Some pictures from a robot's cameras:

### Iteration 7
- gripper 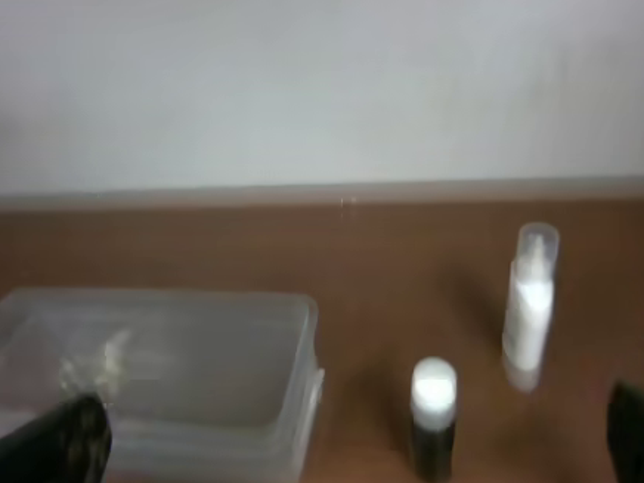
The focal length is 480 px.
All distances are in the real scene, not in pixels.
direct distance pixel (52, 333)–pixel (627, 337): 583 millimetres

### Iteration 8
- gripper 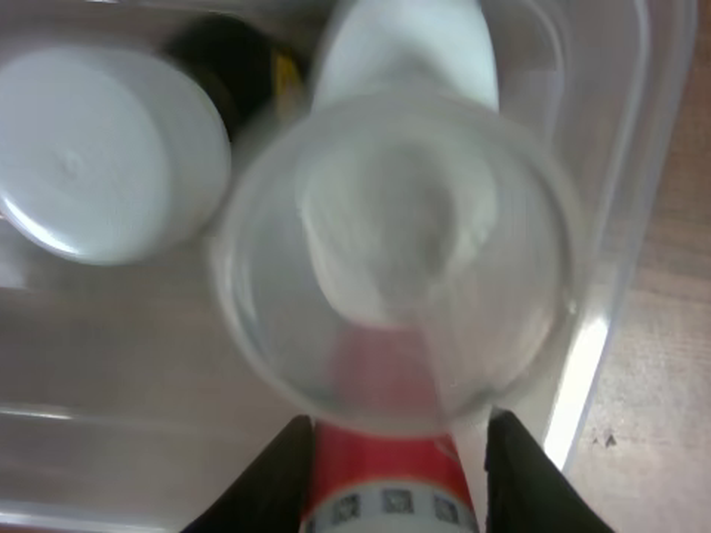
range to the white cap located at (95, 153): 67 millimetres
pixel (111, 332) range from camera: 215 millimetres
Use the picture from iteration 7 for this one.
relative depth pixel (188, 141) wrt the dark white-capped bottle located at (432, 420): 404 millimetres
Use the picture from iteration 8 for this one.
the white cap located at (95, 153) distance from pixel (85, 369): 190 millimetres
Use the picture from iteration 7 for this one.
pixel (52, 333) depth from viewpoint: 515 millimetres
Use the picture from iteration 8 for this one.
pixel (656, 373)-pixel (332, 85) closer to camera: Pixel (332, 85)
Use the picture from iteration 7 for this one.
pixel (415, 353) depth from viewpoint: 472 millimetres
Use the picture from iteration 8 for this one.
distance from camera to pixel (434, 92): 69 millimetres
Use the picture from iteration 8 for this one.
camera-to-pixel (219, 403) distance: 224 millimetres
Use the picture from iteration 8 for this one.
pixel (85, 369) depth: 224 millimetres
